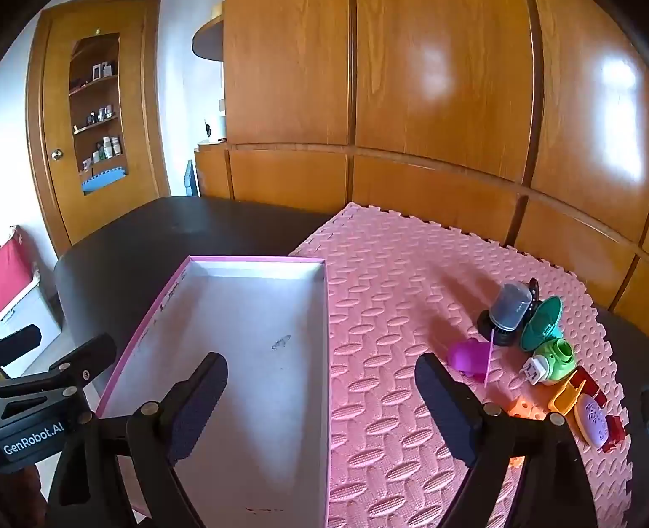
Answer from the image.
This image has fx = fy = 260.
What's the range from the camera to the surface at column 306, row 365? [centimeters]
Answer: 22.0 centimeters
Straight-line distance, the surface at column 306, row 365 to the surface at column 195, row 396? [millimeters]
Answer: 155 millimeters
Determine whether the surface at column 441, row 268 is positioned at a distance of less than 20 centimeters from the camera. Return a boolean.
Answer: false
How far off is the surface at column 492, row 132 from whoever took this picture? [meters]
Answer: 0.367 meters
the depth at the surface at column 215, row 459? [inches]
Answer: 5.4 inches
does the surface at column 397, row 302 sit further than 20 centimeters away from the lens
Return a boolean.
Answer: true
